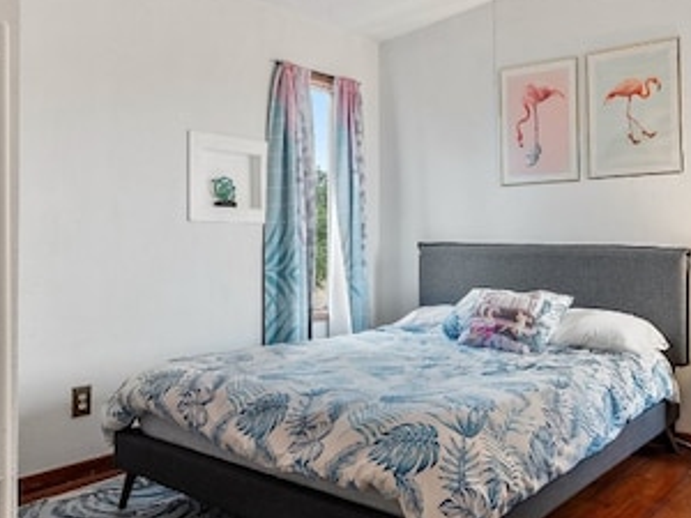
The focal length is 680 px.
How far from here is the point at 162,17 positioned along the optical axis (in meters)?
3.78

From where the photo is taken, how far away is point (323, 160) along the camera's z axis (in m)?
4.72

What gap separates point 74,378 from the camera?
11.6 feet

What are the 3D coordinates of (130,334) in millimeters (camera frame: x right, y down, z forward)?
(-1104, 385, 3732)

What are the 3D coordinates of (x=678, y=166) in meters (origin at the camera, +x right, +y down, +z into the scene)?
(1.88, -0.52, 3.66)

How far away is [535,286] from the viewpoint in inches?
162

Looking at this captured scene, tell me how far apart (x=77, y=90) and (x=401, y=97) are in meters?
2.31

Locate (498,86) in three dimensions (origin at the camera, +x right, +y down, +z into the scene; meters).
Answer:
(1.03, -1.15, 4.39)

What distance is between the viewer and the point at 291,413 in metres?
2.40

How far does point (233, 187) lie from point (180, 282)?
66 cm

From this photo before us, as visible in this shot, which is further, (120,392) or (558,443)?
(120,392)

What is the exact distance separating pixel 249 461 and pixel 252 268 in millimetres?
1937

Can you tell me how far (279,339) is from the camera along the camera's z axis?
14.2ft

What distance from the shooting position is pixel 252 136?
13.9 ft

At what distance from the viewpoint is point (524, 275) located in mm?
4161

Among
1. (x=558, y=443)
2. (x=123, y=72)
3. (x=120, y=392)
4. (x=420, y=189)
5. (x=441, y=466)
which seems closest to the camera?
(x=441, y=466)

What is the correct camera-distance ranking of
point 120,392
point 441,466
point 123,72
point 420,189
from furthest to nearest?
point 420,189, point 123,72, point 120,392, point 441,466

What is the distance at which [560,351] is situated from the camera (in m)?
3.35

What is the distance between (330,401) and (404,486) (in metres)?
0.48

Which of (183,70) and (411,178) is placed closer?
(183,70)

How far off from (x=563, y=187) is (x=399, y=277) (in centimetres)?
144

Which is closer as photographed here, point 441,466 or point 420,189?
point 441,466

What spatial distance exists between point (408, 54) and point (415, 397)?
3.16 m
